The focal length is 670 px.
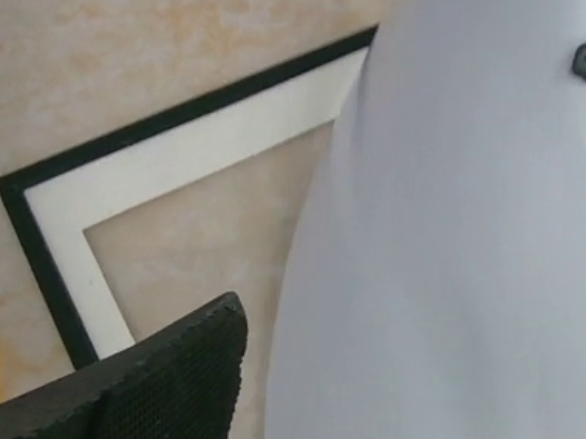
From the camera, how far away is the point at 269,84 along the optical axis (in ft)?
1.963

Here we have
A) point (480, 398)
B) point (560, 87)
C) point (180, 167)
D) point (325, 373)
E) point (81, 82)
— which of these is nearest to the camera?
point (560, 87)

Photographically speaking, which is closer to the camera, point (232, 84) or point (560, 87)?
point (560, 87)

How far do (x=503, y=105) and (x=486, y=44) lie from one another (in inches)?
1.29

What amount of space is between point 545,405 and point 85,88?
1.521ft

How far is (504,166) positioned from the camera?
0.307 m

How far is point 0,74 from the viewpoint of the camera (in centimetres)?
61.5

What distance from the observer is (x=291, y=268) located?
0.486 m

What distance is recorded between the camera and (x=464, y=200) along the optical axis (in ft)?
1.066

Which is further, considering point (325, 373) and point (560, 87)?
point (325, 373)

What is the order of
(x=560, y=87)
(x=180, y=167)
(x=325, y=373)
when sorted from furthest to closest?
(x=180, y=167) → (x=325, y=373) → (x=560, y=87)

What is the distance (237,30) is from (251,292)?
9.74 inches

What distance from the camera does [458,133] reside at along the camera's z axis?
1.078 ft

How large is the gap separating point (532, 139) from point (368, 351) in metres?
0.156

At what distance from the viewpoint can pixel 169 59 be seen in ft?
2.014

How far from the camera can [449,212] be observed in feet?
1.095

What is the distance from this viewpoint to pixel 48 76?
61.3 cm

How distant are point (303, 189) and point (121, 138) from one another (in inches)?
5.99

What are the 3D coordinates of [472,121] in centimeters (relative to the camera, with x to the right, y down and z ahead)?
(8.8, -4.9, 32.1)

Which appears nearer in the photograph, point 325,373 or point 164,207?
point 325,373

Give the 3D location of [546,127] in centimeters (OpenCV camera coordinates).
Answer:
(11.6, -4.3, 29.2)

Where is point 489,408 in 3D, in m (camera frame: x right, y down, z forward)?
(0.096, 0.094, 0.317)

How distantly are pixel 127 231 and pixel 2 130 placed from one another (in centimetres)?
13.8
